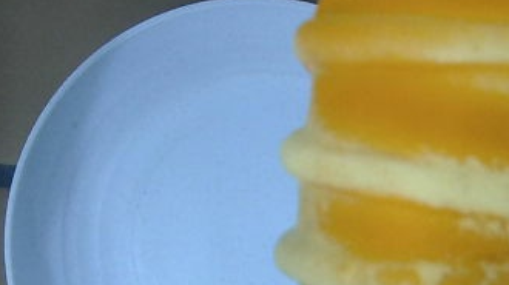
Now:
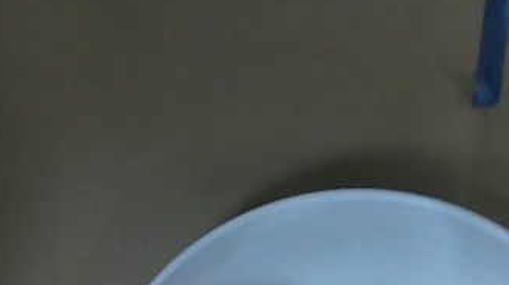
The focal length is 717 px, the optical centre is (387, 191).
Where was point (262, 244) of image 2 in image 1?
[167, 55]
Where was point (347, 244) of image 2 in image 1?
[246, 57]
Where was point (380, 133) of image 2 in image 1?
out of view
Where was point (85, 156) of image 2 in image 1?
out of view
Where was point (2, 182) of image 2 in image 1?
out of view
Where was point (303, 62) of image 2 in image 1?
out of view
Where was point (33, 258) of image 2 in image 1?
out of view
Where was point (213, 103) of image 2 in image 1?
out of view
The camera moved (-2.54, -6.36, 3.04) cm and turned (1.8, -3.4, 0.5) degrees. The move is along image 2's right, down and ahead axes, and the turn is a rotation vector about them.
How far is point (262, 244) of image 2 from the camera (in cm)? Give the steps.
Same point in image 1: (167, 55)
Lens distortion: small
With the camera's turn undone = (167, 55) rotated by (-1.8, 3.4, -0.5) degrees = (213, 82)
Disparity in y = 82 − 244 = -162 px
Pixels from centre = 82 − 191 = -109 px
Depth = (focal length × move down − pixels from centre × move ahead) / disparity = (717 × (-6.36) − (-109) × 3.04) / (-162) = (-4560.12 − (-331.36)) / (-162) = -4228.76 / (-162) = 26.1 cm
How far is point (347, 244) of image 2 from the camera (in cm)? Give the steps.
Same point in image 1: (246, 57)
Lens distortion: small
With the camera's turn undone = (246, 57) rotated by (-1.8, 3.4, -0.5) degrees = (289, 82)
Disparity in y = 82 − 244 = -162 px
Pixels from centre = 82 − 191 = -109 px
Depth = (focal length × move down − pixels from centre × move ahead) / disparity = (717 × (-6.36) − (-109) × 3.04) / (-162) = (-4560.12 − (-331.36)) / (-162) = -4228.76 / (-162) = 26.1 cm
